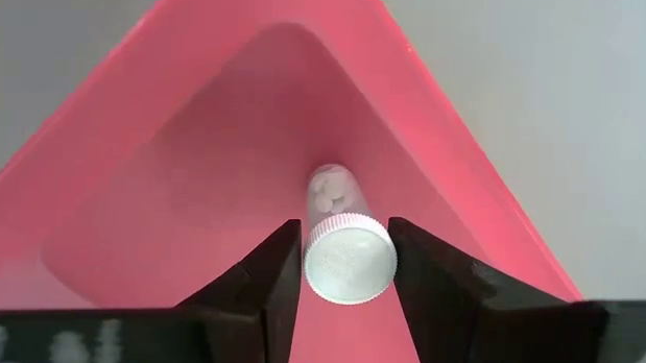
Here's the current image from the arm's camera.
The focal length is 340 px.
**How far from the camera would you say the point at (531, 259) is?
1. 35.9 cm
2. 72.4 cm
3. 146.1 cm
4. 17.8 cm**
4.

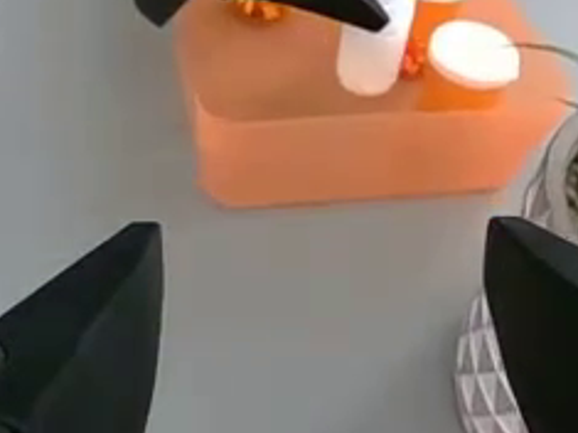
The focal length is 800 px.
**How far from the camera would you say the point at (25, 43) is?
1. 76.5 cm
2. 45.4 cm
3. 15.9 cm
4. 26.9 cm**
2.

